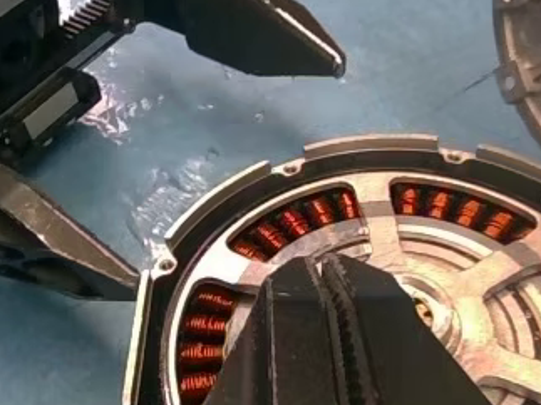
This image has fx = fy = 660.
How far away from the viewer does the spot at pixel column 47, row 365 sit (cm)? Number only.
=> 15.3
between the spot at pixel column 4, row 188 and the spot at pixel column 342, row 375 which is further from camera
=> spot at pixel column 4, row 188
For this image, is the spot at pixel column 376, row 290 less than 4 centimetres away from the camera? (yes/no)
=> No
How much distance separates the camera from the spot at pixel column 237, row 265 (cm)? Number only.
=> 13.1
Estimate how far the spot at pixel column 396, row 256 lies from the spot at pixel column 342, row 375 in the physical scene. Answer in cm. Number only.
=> 6.3
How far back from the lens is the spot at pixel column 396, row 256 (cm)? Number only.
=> 13.1
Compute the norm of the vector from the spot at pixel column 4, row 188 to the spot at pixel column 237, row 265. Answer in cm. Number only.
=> 5.1
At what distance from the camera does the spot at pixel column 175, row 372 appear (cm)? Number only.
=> 11.7
